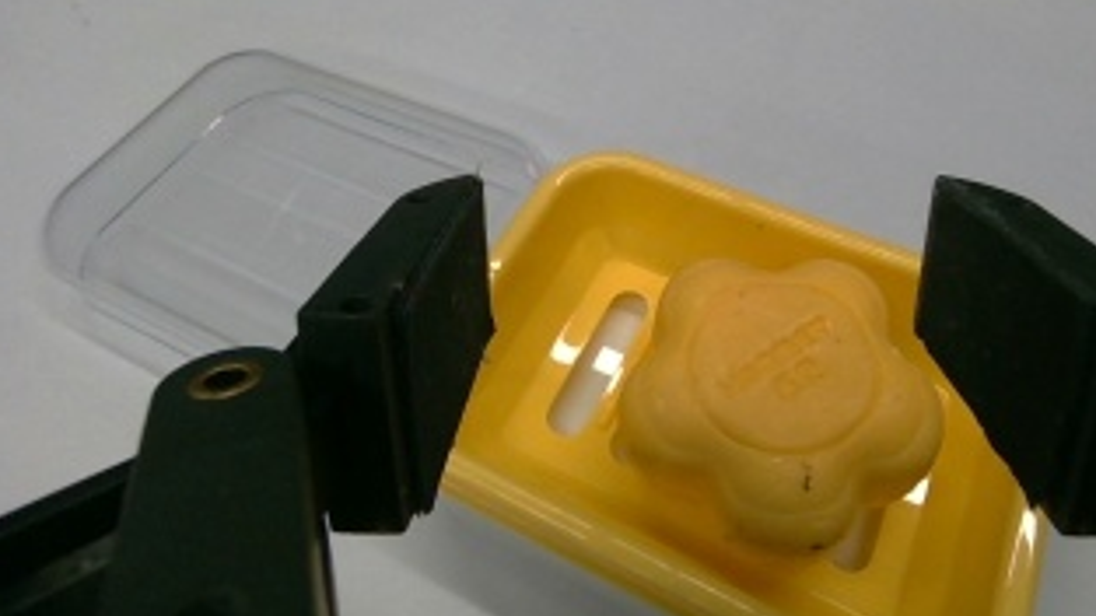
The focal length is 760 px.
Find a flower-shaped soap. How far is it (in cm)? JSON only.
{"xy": [786, 393], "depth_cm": 14.7}
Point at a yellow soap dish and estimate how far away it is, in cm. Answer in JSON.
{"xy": [600, 243], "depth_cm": 20.7}
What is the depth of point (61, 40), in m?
0.291
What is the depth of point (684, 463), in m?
0.145
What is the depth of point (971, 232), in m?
0.088
